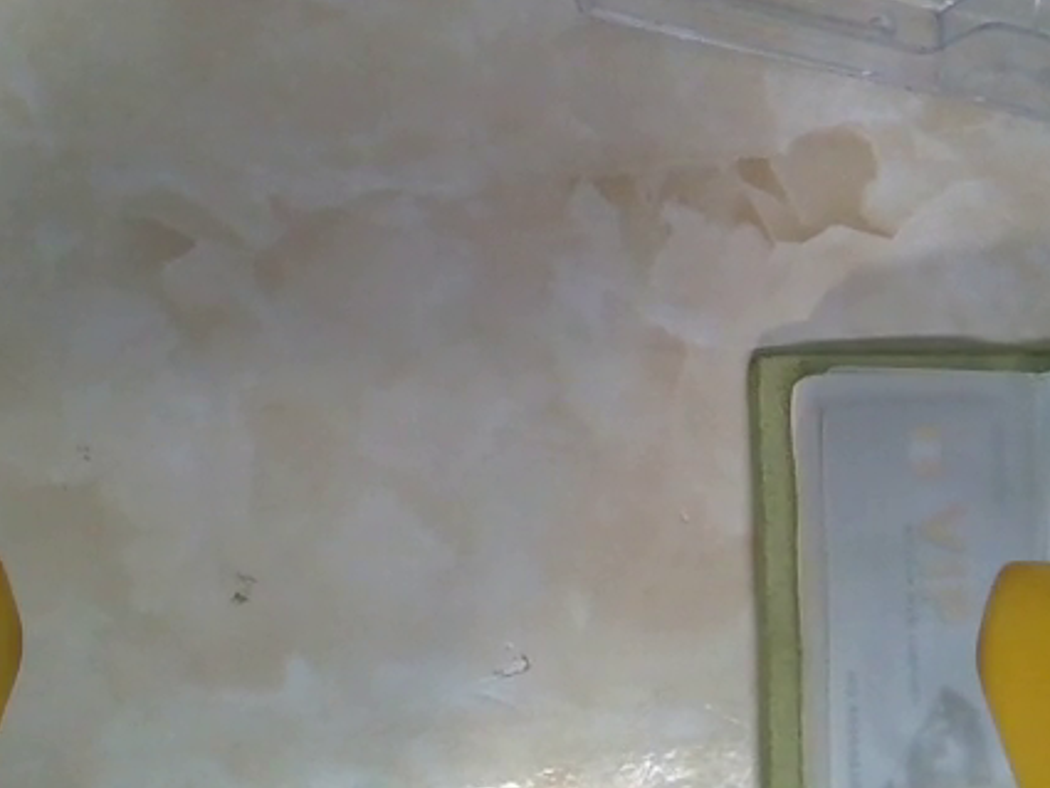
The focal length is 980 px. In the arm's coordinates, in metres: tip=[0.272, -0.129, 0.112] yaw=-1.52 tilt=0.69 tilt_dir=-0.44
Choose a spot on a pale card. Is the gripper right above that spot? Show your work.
Pale card: at (927, 591)
Where the gripper would land: (310, 499)
Gap right in the picture ~ 0.137 m
Gap up in the picture ~ -0.024 m
Picture right, in the arm's axes = (cos(yaw), sin(yaw)) = (cos(-1.52), sin(-1.52)) = (0.051, -0.999)
Picture up, in the arm's axes = (-sin(yaw), cos(yaw)) = (0.999, 0.051)
Move = gap right * picture right + gap up * picture up = 0.137 * (0.051, -0.999) + (-0.024) * (0.999, 0.051) = (-0.017, -0.138) m
New position = tip + move = (0.272, -0.129) + (-0.017, -0.138) = (0.255, -0.267) m
Distance to move = sqrt((-0.017)**2 + (-0.138)**2) = 0.139 m
Lined up (within 0.02 m)? 0.139 >= 0.02, so no
